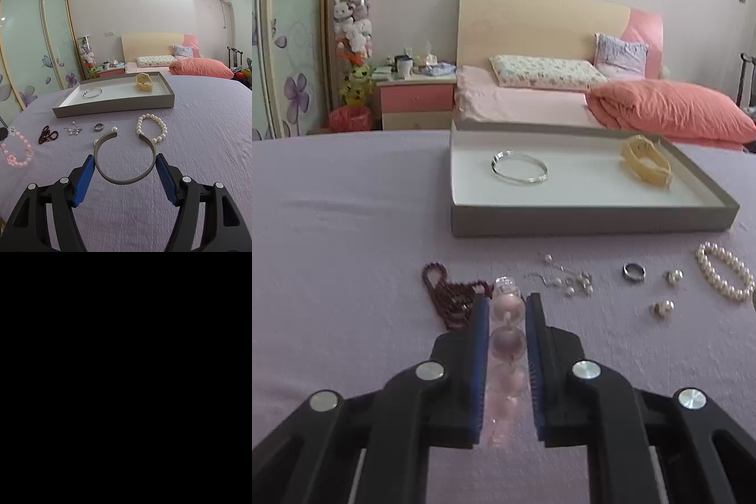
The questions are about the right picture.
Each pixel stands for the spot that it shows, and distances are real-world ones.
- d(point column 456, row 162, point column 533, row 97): 142 centimeters
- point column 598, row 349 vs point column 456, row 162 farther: point column 456, row 162
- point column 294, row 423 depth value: 5 centimeters
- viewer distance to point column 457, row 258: 29 centimeters
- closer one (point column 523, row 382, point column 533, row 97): point column 523, row 382
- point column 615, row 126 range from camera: 137 centimeters
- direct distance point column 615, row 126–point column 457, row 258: 131 centimeters
